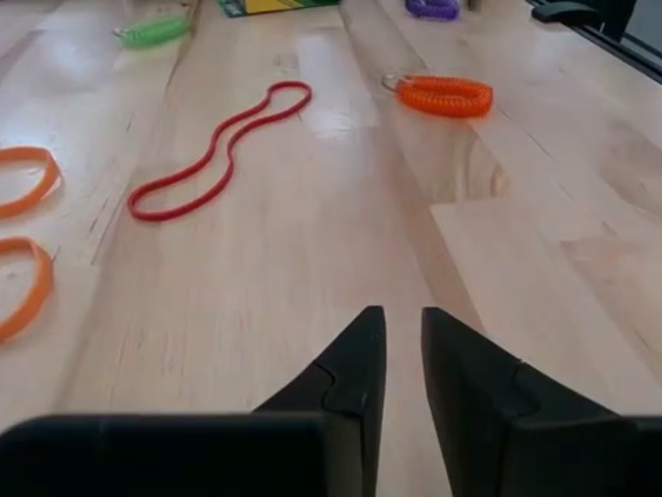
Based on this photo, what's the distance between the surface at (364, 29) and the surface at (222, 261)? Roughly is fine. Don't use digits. Twenty-nine centimetres
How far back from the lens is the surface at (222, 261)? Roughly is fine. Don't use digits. Eighteen centimetres
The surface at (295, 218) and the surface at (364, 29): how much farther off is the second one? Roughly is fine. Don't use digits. Nineteen centimetres
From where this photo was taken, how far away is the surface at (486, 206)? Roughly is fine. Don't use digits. Twenty centimetres
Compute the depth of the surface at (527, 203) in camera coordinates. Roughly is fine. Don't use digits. Twenty centimetres
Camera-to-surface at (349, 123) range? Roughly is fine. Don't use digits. Twenty-six centimetres
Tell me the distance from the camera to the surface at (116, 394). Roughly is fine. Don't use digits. Fourteen centimetres
